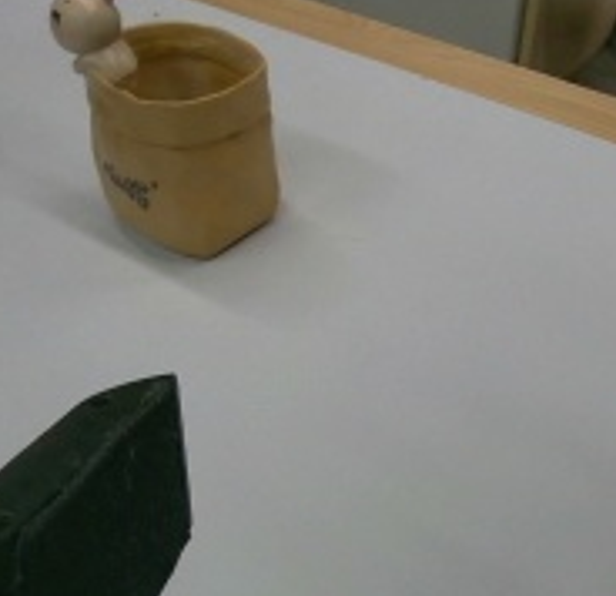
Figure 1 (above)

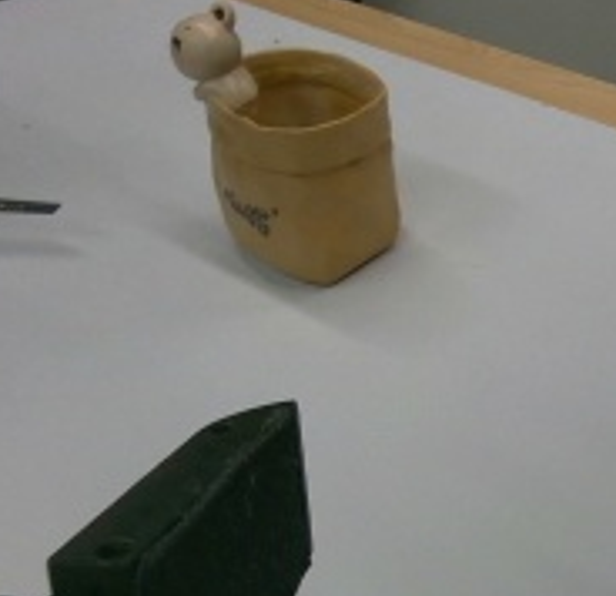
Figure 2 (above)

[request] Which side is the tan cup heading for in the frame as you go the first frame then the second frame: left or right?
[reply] right
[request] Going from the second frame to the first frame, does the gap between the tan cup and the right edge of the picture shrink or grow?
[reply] grow
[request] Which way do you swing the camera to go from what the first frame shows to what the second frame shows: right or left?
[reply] left
